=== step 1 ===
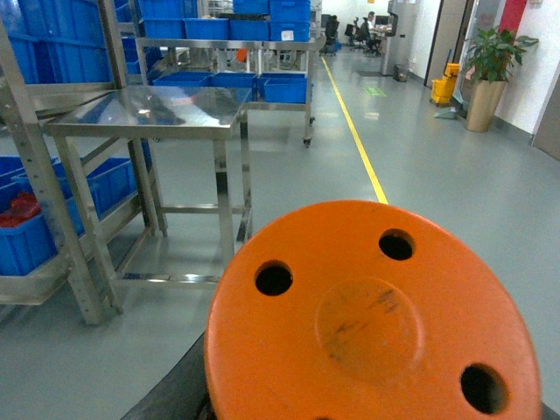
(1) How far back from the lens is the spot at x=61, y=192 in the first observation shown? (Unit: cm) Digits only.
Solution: 111.1
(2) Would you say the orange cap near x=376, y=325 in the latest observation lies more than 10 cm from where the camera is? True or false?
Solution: False
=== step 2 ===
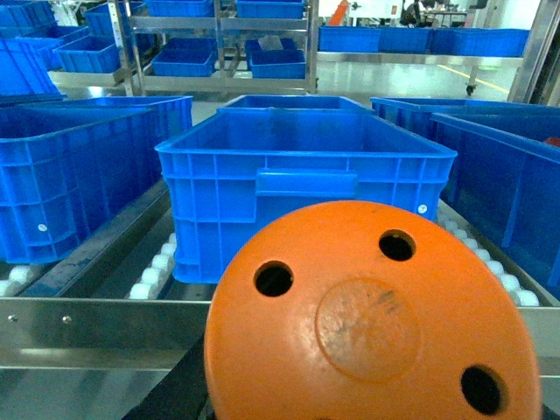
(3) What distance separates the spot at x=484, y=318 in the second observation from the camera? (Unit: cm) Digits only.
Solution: 6.8
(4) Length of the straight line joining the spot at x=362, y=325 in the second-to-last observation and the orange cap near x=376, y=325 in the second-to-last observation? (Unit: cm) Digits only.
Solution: 0.3
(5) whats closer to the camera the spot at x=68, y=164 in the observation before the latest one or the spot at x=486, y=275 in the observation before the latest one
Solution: spot at x=486, y=275 in the observation before the latest one
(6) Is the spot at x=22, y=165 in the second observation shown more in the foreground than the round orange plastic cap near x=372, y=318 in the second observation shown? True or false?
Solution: False
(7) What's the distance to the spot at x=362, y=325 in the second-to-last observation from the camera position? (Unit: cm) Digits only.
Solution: 7.1
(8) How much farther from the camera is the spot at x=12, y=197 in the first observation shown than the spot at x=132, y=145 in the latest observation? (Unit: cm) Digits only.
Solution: 75.5
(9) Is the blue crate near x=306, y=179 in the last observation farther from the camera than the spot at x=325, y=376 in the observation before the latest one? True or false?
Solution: True
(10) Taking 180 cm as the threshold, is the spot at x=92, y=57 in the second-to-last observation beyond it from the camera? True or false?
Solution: False
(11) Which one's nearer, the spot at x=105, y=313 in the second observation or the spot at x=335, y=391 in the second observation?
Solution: spot at x=335, y=391 in the second observation
